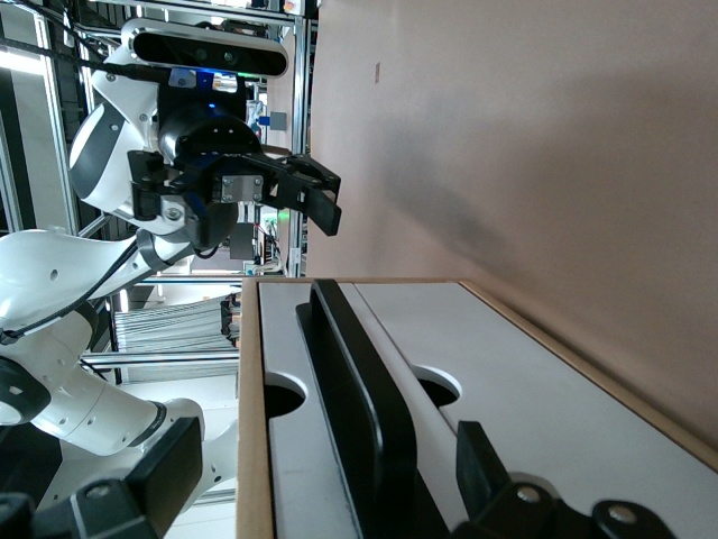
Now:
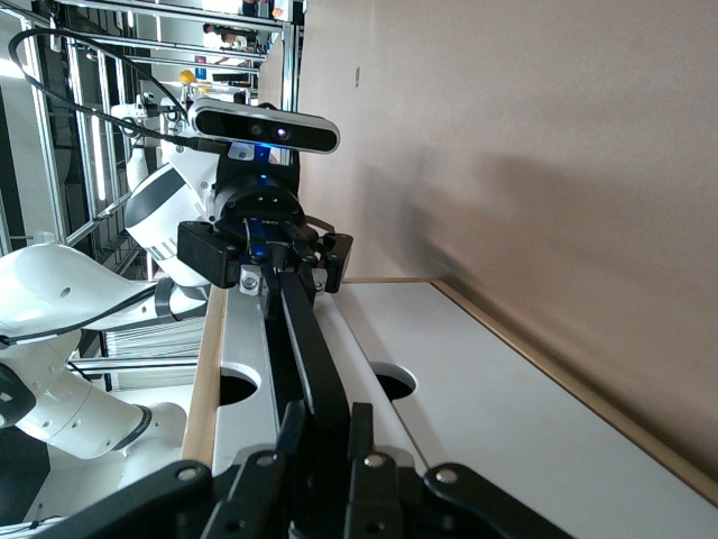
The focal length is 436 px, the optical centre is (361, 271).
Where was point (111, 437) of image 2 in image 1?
[127, 433]
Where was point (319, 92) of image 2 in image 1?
[334, 88]
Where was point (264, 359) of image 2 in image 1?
[307, 368]
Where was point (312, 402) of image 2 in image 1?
[377, 417]
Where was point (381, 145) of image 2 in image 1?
[404, 142]
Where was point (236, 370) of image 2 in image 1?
[280, 378]
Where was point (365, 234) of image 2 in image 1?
[386, 232]
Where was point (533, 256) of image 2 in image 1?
[574, 259]
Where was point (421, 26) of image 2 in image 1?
[449, 21]
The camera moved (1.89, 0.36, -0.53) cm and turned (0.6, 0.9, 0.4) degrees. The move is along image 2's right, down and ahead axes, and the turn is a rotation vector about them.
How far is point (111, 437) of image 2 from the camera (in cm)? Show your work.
Same point in image 1: (127, 433)
Lens distortion: small
Corrected for the turn = (127, 433) rotated by (-0.6, -0.9, -0.4) degrees = (118, 441)
Parallax in x = 118 − 111 = 7 px, too small to triangulate
Depth ≈ 66.4 cm
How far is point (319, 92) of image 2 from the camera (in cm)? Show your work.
Same point in image 1: (334, 88)
Lens distortion: small
Corrected for the turn = (334, 88) rotated by (-0.6, -0.9, -0.4) degrees = (326, 93)
Parallax in x = 326 − 319 = 7 px, too small to triangulate
Depth ≈ 101.5 cm
